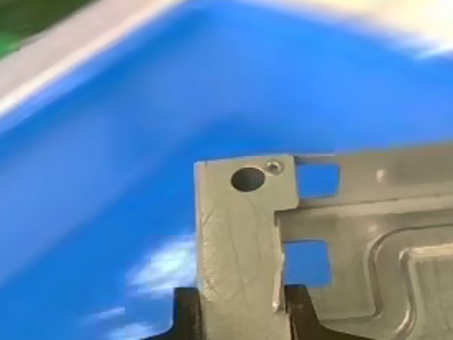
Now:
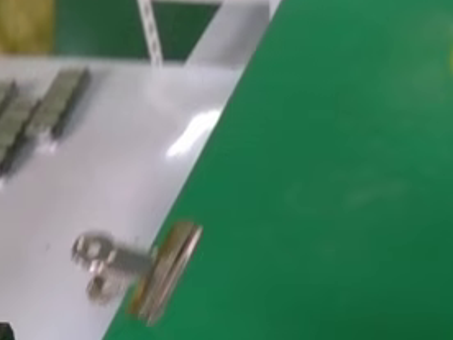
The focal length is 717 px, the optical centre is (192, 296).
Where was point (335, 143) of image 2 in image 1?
out of view
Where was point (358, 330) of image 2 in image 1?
out of view
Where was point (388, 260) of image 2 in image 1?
out of view
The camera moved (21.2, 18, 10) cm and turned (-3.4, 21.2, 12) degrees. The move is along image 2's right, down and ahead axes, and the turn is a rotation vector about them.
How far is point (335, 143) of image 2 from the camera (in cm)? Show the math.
Match in image 1: out of view, so can't triangulate
Estimated depth ≈ 45.4 cm
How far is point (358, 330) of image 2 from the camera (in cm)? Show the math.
Match in image 1: out of view, so can't triangulate
Estimated depth ≈ 34.9 cm
